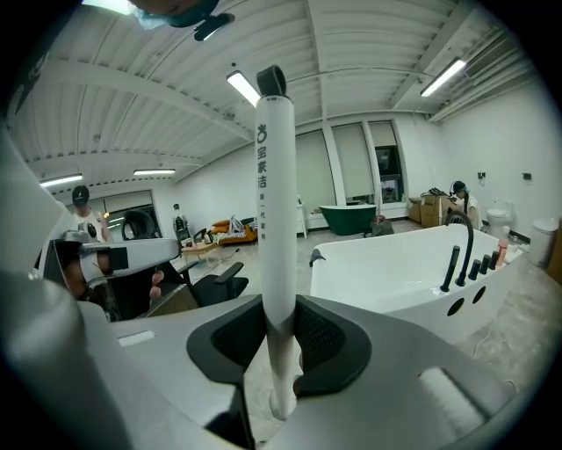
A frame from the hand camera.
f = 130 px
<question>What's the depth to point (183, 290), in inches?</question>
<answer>About 17.9 inches</answer>
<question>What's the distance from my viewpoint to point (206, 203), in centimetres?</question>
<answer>About 403.2 centimetres</answer>
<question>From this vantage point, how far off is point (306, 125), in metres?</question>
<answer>About 2.719 metres</answer>
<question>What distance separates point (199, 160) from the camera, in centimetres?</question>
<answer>About 335.5 centimetres</answer>
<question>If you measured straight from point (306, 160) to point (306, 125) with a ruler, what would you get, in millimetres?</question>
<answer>About 884 millimetres</answer>
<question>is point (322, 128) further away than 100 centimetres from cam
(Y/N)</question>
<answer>Y</answer>
